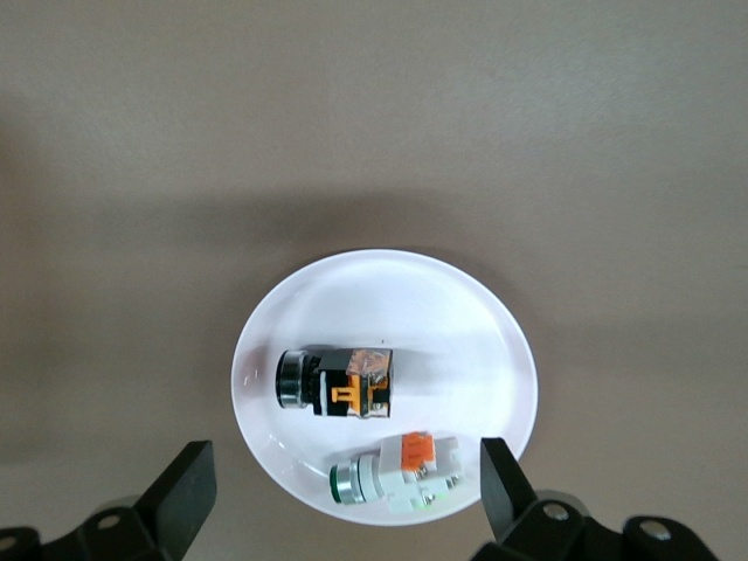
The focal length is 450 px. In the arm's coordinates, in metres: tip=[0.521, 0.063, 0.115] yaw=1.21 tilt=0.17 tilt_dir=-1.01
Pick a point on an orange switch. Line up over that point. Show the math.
Orange switch: pixel (339, 380)
Where the gripper would land: (376, 331)
Error right in the picture ≈ -0.017 m
Error up in the picture ≈ -0.017 m
Picture right, in the arm's axes = (cos(yaw), sin(yaw)) = (cos(1.21), sin(1.21)) = (0.353, 0.936)
Picture up, in the arm's axes = (-sin(yaw), cos(yaw)) = (-0.936, 0.353)
Move = error right · picture right + error up · picture up = -0.017 · (0.353, 0.936) + (-0.017) · (-0.936, 0.353) = (0.010, -0.022) m
Goal = tip + move = (0.521, 0.063) + (0.010, -0.022) = (0.531, 0.041) m
Length of the move = √(0.010² + (-0.022)²) = 0.024 m
Lined up already (within 0.02 m)? 0.024 ≥ 0.02, so no
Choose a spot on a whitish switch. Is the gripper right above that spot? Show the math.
Whitish switch: pixel (392, 475)
Where the gripper would land: (376, 331)
Error right in the picture ≈ 0.012 m
Error up in the picture ≈ -0.079 m
Picture right, in the arm's axes = (cos(yaw), sin(yaw)) = (cos(1.21), sin(1.21)) = (0.353, 0.936)
Picture up, in the arm's axes = (-sin(yaw), cos(yaw)) = (-0.936, 0.353)
Move = error right · picture right + error up · picture up = 0.012 · (0.353, 0.936) + (-0.079) · (-0.936, 0.353) = (0.078, -0.017) m
Goal = tip + move = (0.521, 0.063) + (0.078, -0.017) = (0.599, 0.046) m
Length of the move = √(0.078² + (-0.017)²) = 0.080 m
Lined up (within 0.02 m)? 0.080 ≥ 0.02, so no
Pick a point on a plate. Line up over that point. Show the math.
Plate: pixel (468, 316)
Where the gripper would land: (376, 331)
Error right in the picture ≈ 0.055 m
Error up in the picture ≈ 0.012 m
Picture right, in the arm's axes = (cos(yaw), sin(yaw)) = (cos(1.21), sin(1.21)) = (0.353, 0.936)
Picture up, in the arm's axes = (-sin(yaw), cos(yaw)) = (-0.936, 0.353)
Move = error right · picture right + error up · picture up = 0.055 · (0.353, 0.936) + 0.012 · (-0.936, 0.353) = (0.008, 0.056) m
Goal = tip + move = (0.521, 0.063) + (0.008, 0.056) = (0.529, 0.119) m
Length of the move = √(0.008² + 0.056²) = 0.057 m
Lined up already (within 0.02 m)? 0.057 ≥ 0.02, so no
